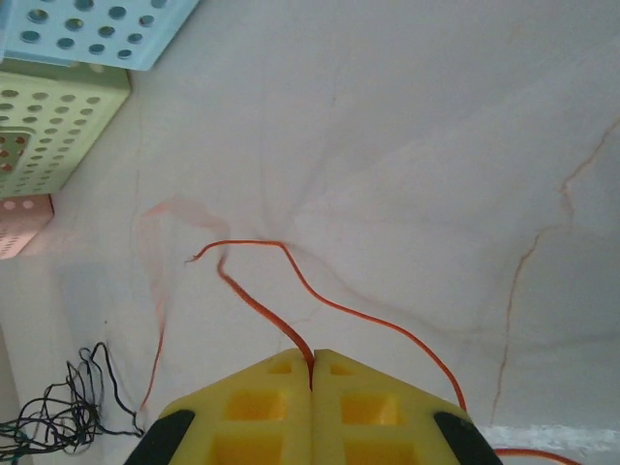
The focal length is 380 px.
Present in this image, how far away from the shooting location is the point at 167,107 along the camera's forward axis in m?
0.241

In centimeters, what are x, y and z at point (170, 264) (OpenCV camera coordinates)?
(-9.5, 2.2, 26.3)

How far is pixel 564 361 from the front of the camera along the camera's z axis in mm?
117

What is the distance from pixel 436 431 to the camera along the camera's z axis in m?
0.058

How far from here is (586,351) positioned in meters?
0.113

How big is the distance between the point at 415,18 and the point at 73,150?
11.37 inches

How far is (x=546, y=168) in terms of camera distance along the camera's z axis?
11.4 centimetres

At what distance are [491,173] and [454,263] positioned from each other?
33mm

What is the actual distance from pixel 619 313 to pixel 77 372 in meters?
0.489

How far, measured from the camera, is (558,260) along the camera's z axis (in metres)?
0.115

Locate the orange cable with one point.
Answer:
(257, 305)

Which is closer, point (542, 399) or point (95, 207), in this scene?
point (542, 399)

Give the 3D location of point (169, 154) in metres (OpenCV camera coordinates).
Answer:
(-0.090, -0.051, 0.246)

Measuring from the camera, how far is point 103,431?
1.286 ft

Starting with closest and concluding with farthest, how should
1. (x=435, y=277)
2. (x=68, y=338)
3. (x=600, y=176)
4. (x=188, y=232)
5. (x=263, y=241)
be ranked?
(x=600, y=176) < (x=435, y=277) < (x=263, y=241) < (x=188, y=232) < (x=68, y=338)

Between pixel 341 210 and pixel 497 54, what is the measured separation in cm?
7.9

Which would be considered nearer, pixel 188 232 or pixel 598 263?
pixel 598 263

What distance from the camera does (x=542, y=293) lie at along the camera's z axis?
119mm
